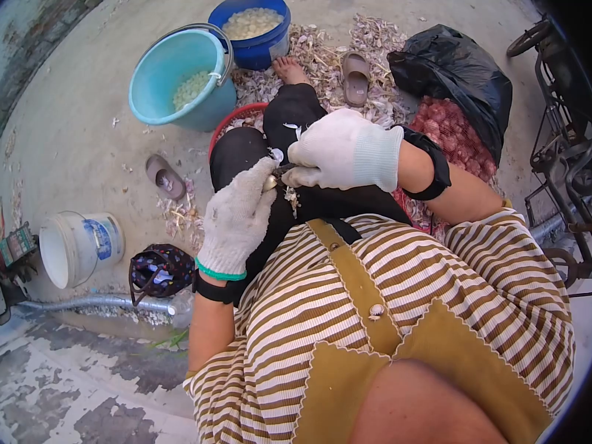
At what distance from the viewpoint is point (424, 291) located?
16.4 centimetres

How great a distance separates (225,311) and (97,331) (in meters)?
1.294

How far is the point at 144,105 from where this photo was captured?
524 millimetres

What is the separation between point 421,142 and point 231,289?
298 mm

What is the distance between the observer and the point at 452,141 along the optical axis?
55.8 cm

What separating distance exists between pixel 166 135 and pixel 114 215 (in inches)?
18.07

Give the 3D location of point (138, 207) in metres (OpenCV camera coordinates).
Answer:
(-0.670, -0.064, 0.809)

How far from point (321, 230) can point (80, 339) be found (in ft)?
4.828

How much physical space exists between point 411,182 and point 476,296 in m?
0.120

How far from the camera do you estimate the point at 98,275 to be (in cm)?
83.7

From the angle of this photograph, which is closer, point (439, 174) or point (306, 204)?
point (439, 174)

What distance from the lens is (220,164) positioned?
0.400 m

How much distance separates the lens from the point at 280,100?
38.1 cm

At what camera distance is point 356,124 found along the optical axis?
0.670 feet

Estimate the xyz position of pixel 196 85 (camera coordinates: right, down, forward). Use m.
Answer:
(-0.352, -0.511, 0.678)

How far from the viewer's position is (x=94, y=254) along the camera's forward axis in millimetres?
617

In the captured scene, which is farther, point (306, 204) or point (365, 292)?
point (306, 204)

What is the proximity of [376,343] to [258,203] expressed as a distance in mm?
195

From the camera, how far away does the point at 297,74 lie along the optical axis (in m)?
0.656

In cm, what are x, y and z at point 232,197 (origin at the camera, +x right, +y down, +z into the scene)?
(-7.1, -2.8, 24.6)
